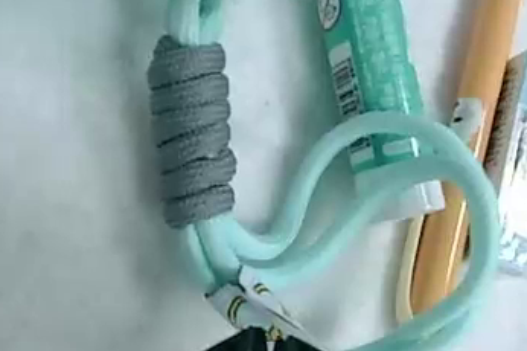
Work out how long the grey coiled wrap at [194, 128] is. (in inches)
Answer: It comes to about 1.3 inches.
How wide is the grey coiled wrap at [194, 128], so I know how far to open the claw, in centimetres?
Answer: Roughly 1.5 centimetres.
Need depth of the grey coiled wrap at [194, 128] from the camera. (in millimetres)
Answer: Looks like 127 millimetres.
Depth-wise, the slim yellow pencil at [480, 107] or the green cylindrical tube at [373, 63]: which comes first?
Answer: It looks like the green cylindrical tube is nearer.
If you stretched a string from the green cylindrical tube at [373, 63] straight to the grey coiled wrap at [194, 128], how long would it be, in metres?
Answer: Looks like 0.046 metres.
